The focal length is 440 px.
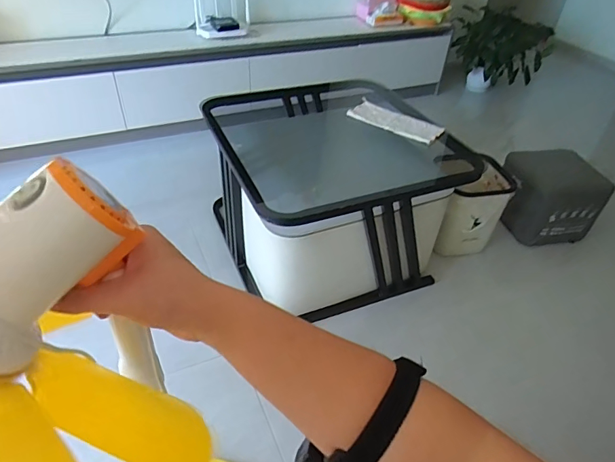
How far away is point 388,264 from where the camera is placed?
1255 mm

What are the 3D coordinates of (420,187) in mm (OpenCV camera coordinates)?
(348, -133, 1350)

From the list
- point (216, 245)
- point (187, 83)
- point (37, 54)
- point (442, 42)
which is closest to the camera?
point (216, 245)

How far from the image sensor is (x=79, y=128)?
1.853 m

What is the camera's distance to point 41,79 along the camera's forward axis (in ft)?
5.590

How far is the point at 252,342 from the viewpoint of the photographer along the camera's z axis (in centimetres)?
34.0

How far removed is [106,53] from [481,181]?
1630 mm

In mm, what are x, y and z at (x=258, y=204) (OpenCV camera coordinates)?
(-115, -64, 1039)

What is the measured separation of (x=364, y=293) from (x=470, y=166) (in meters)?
0.467

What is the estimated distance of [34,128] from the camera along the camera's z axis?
1.776m

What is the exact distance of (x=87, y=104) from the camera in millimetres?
1811

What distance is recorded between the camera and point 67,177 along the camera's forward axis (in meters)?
0.271

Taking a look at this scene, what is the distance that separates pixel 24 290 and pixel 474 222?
128.7 centimetres

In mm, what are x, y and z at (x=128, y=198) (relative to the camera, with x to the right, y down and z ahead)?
(-728, -131, 1785)

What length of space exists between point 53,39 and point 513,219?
1929mm

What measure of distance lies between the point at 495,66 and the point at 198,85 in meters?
1.548

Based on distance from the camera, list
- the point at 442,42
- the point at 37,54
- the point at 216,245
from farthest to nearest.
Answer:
the point at 442,42, the point at 37,54, the point at 216,245

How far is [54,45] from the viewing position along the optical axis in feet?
5.944

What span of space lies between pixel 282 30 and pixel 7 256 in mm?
2002

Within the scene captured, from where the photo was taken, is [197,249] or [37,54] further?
[37,54]

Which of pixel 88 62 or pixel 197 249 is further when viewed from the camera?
pixel 88 62

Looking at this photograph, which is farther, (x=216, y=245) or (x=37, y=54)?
(x=37, y=54)

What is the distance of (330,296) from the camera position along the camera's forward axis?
1268 millimetres
